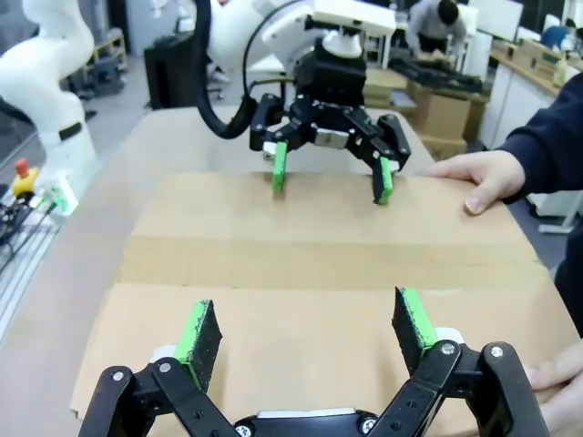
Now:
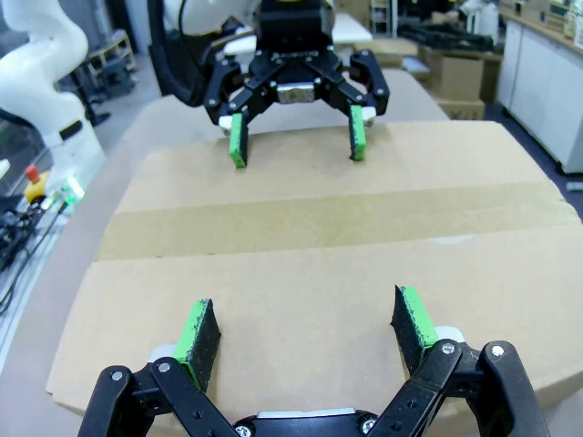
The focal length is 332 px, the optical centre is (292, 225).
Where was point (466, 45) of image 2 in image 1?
[456, 84]
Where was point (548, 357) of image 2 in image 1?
hidden
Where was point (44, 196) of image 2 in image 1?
[32, 193]
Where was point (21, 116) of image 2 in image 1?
[22, 111]
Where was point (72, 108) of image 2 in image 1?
[74, 109]
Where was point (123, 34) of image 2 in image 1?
[119, 32]
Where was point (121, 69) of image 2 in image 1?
[113, 68]
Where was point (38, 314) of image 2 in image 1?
[33, 319]
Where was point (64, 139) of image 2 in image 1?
[62, 140]
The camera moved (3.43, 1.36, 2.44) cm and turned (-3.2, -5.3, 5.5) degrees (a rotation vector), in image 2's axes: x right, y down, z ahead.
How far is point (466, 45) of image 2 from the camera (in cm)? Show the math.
Same point in image 1: (456, 84)
Lens distortion: too large to triangulate
Estimated depth ≈ 155.1 cm
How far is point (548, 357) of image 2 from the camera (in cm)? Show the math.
Same point in image 1: hidden, so can't triangulate
Estimated depth ≈ 10.8 cm
